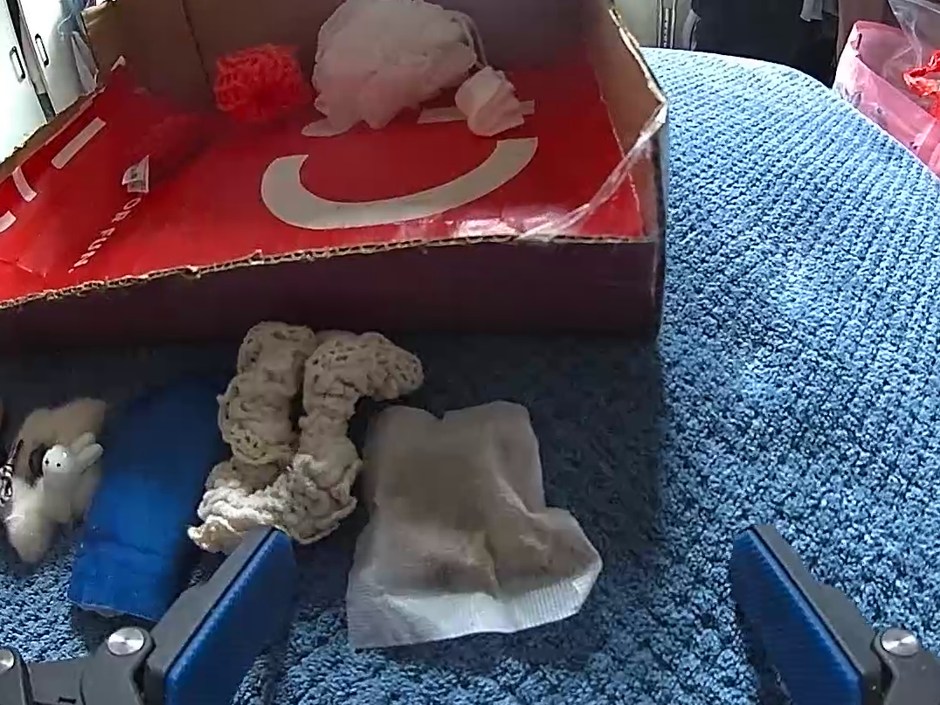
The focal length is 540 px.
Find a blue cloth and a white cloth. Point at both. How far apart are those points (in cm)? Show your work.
Blue cloth: pixel (148, 501), depth ≈ 11.4 cm
White cloth: pixel (466, 527), depth ≈ 10.9 cm
Gap across the image ≈ 8.6 cm
Depth gap = 11.4 - 10.9 = 0.5 cm
Distance = √(gap across the image² + depth gap²) = √(8.6² + 0.5²) = 8.6 cm
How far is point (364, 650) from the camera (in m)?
0.101
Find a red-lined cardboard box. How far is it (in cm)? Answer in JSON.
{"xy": [300, 300], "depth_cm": 13.4}
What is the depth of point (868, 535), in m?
0.105
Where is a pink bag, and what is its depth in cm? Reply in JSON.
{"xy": [916, 107], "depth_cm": 47.9}
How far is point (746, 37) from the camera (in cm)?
85.6
